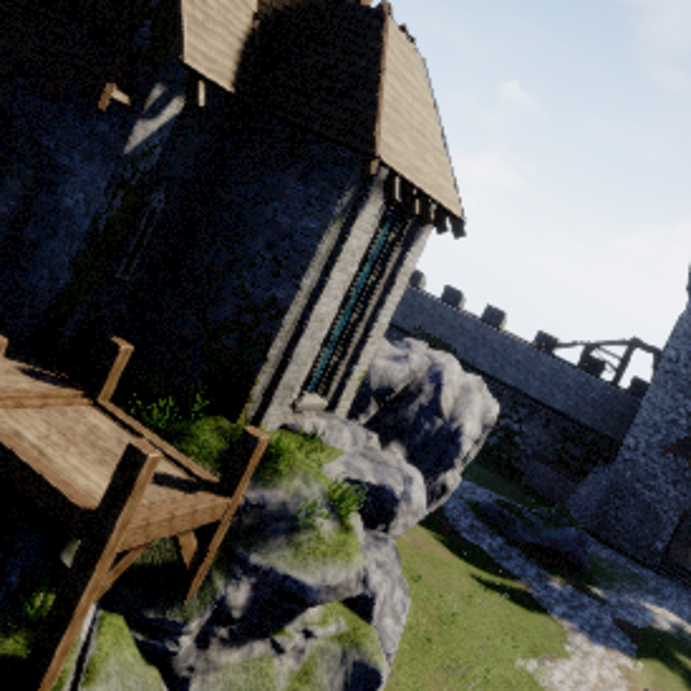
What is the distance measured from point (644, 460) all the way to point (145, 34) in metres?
37.3

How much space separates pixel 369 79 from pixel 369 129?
4.75 ft

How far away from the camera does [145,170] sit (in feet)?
46.7

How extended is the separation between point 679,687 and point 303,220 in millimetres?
21616

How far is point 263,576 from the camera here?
14.1 metres

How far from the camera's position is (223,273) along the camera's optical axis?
1614cm

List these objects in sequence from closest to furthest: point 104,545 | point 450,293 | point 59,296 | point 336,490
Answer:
1. point 104,545
2. point 59,296
3. point 336,490
4. point 450,293

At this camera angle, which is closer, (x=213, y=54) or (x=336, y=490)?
(x=213, y=54)

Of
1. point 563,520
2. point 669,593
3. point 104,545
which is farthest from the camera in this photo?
point 669,593

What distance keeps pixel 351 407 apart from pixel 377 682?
6.99 m

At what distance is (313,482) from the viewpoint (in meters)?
15.2

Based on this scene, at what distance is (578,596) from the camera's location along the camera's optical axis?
105 feet

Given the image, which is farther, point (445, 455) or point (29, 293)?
point (445, 455)

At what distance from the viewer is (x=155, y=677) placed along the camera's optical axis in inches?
511

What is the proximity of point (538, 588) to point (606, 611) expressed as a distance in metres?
2.93

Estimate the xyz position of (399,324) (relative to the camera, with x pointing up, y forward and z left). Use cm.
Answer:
(172, 5180, -323)

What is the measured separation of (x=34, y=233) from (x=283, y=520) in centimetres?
671

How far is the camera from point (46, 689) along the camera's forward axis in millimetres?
10611

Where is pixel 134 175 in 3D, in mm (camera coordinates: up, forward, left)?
(3101, 14044, 3832)

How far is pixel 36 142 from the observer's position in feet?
46.4

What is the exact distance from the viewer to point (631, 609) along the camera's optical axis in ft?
111

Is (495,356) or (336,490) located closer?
(336,490)

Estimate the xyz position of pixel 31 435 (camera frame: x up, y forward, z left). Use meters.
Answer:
(-1.20, 11.68, 4.52)
